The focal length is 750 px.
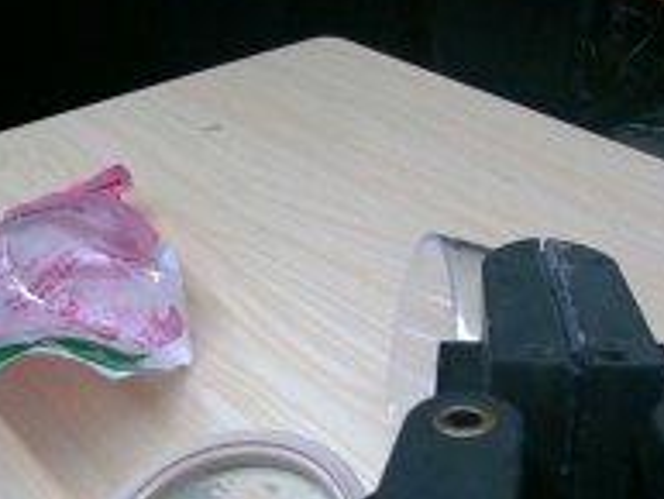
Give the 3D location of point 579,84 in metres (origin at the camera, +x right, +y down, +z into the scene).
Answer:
(0.622, -0.419, 1.812)

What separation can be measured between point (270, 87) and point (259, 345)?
35.0 centimetres

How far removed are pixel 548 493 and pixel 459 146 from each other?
53.8 centimetres

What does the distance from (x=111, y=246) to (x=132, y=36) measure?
1.090 meters

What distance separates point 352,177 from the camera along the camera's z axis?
1.854 feet

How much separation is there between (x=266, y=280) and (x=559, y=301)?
38.0 cm

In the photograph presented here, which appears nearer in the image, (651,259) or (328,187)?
(651,259)

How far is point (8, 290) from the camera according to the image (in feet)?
1.333

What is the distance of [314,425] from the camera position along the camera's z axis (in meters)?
0.369

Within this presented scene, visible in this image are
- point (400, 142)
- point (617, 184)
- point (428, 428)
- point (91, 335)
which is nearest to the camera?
point (428, 428)

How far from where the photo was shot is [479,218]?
1.671 feet

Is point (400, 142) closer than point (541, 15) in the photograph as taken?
Yes

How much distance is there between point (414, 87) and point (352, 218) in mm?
230

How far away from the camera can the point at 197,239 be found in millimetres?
508

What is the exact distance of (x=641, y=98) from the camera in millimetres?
1990

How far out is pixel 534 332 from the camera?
85 millimetres

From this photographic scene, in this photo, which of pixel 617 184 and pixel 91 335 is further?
pixel 617 184

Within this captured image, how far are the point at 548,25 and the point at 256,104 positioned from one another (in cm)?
119.2

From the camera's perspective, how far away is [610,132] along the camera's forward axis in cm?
193.8

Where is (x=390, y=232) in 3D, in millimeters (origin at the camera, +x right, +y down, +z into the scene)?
(40, -12, 502)

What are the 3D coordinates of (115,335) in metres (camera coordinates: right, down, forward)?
(-0.101, 0.041, 0.385)

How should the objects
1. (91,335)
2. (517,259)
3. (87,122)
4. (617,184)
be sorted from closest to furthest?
(517,259)
(91,335)
(617,184)
(87,122)

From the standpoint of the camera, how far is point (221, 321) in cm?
43.9
